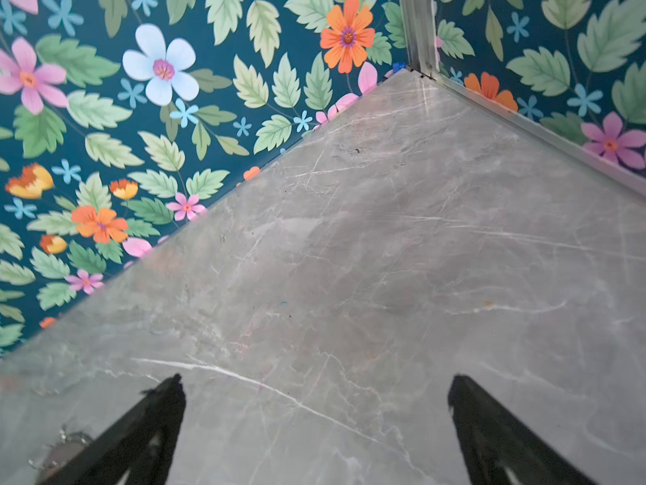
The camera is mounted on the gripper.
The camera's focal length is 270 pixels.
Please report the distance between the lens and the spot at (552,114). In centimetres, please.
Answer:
32.2 cm.
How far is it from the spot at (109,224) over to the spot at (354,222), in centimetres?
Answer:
42.6 cm.
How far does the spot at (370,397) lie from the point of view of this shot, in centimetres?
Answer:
23.5 cm.
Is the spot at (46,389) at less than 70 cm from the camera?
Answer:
Yep.
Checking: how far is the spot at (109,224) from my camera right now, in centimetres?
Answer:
45.7 cm.
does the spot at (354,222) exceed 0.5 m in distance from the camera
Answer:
Nope.
